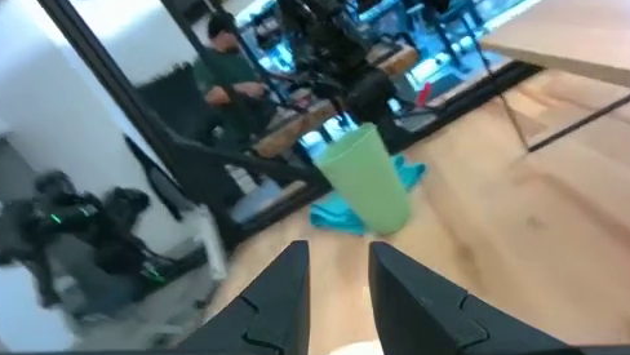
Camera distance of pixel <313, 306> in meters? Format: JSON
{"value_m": 0.48}

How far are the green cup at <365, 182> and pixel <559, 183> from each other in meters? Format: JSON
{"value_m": 0.20}

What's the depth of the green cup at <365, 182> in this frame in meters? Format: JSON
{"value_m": 0.49}

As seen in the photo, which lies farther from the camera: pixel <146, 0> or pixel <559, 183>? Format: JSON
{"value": "pixel <146, 0>"}

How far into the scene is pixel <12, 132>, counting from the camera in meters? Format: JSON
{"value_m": 3.86}

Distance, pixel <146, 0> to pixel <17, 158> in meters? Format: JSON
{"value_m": 1.93}

